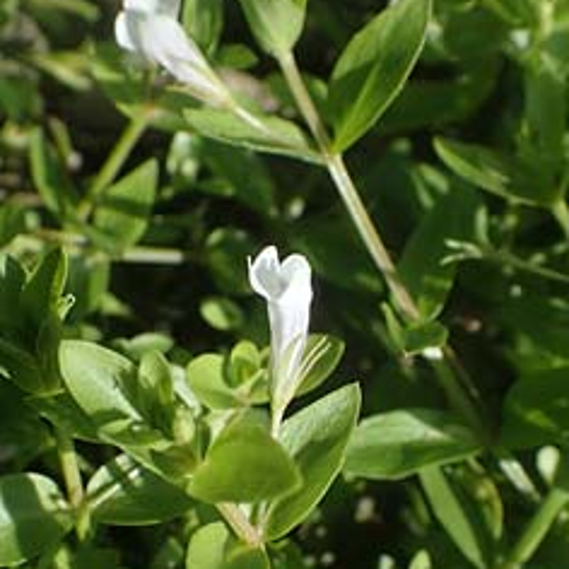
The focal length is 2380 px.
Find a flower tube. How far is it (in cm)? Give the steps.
Pixel: (283, 319)
Endpoints: (271, 244), (276, 427)
Span in the image = √((276 - 271)² + (427 - 244)²) = 183 px
Physical span ≈ 1.1 cm
Depth = focal length · physical span / span in the image = 2380 · 1.1 / 183 = 14.3 cm
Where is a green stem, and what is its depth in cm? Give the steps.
Pixel: (382, 256)
Endpoints: (280, 63), (488, 444)
Span in the image = √((488 - 280)² + (444 - 63)²) = 434 px
Physical span ≈ 3.1 cm
Depth = focal length · physical span / span in the image = 2380 · 3.1 / 434 = 17.0 cm
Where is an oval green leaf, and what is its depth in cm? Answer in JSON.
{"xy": [374, 68], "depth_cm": 16.3}
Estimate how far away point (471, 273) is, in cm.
18.9
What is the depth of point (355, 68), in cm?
16.4
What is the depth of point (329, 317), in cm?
19.5
